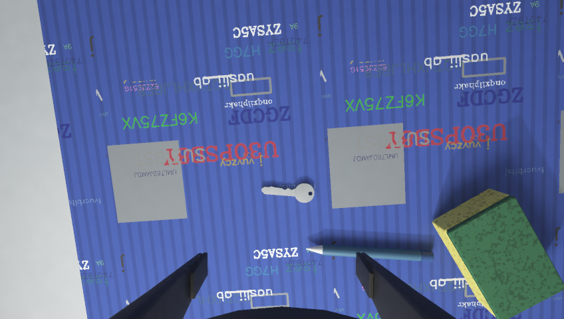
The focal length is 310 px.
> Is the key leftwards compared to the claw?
No.
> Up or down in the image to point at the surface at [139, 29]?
Move up in the image.
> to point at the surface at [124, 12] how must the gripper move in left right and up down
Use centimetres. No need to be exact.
15 centimetres to the left and 18 centimetres up in the tool frame.
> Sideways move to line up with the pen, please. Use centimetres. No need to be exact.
Best guess: 9 centimetres to the right.
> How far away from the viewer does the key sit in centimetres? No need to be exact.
Close to 30 centimetres.
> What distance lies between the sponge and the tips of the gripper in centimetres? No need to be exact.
Estimated at 22 centimetres.
